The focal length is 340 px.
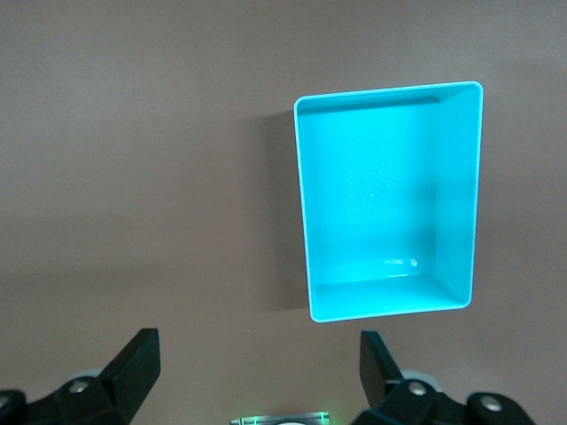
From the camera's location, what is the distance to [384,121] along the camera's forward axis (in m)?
0.533

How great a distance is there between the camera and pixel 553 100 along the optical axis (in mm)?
529

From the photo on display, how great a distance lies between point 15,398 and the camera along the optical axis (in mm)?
105

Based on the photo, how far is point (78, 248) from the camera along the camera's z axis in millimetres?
571

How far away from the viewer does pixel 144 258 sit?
579mm

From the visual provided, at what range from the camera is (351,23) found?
0.495 m

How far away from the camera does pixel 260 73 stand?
1.670ft

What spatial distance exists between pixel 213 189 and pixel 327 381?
0.422m

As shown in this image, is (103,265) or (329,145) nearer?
(329,145)

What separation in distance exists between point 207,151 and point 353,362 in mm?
464

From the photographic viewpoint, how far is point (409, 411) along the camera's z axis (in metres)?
0.094

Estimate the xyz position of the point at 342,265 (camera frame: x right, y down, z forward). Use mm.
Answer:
(98, 89, 593)

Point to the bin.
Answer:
(306, 204)

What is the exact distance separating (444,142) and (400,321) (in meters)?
0.324

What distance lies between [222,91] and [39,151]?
303mm

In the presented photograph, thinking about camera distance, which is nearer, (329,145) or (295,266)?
(329,145)

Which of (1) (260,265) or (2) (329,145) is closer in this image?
(2) (329,145)

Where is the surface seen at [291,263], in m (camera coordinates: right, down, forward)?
(0.011, 0.085, 0.588)
